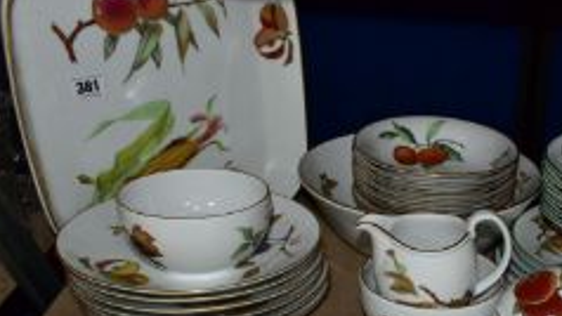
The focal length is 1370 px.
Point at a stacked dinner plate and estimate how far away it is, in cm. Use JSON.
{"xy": [194, 298], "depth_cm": 119.6}
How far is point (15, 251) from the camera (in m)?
1.282
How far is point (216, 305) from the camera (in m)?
1.212
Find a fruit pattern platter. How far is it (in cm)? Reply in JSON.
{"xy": [152, 64], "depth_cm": 133.3}
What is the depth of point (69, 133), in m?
1.299
